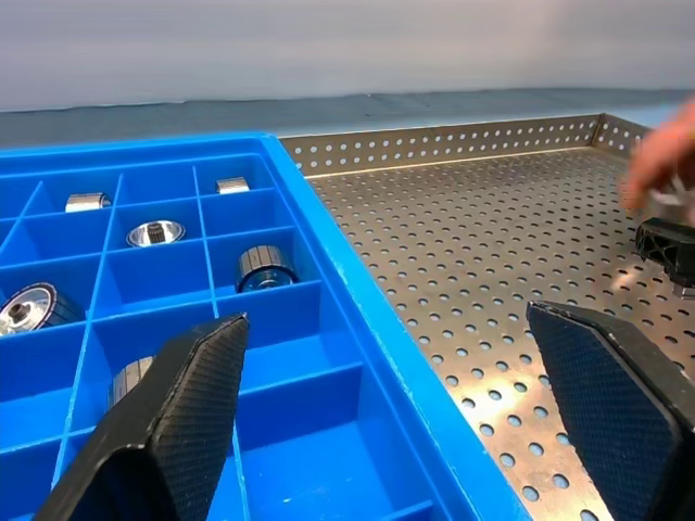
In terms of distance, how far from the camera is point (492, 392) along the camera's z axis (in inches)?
8.59

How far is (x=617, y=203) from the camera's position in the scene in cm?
40.8

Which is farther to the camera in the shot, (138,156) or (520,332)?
(138,156)

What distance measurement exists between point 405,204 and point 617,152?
0.312m

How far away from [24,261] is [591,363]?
0.926ft

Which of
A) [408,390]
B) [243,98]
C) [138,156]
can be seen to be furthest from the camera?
[243,98]

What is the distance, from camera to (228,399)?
90mm

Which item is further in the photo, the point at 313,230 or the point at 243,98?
the point at 243,98

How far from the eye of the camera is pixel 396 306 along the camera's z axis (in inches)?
10.52

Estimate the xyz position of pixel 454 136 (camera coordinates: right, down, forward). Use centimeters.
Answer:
(11.2, -13.7, 45.4)

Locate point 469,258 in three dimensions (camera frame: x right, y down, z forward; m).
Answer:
(0.089, -0.004, 0.317)

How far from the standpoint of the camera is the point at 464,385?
0.717 feet

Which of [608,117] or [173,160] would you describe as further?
[608,117]

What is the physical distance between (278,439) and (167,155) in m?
0.237

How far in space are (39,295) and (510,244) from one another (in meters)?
0.307

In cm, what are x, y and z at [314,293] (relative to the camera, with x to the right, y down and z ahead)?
(-1.7, 1.4, 21.3)

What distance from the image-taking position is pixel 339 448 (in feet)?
0.574

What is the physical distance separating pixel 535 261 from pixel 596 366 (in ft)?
0.859

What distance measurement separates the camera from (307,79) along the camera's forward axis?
2.068 ft

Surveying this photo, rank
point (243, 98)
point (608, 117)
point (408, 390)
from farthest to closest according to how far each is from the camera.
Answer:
1. point (243, 98)
2. point (608, 117)
3. point (408, 390)

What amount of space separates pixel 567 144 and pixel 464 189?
199 millimetres

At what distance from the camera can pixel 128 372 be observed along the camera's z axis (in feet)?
0.529

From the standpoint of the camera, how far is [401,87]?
0.676 metres
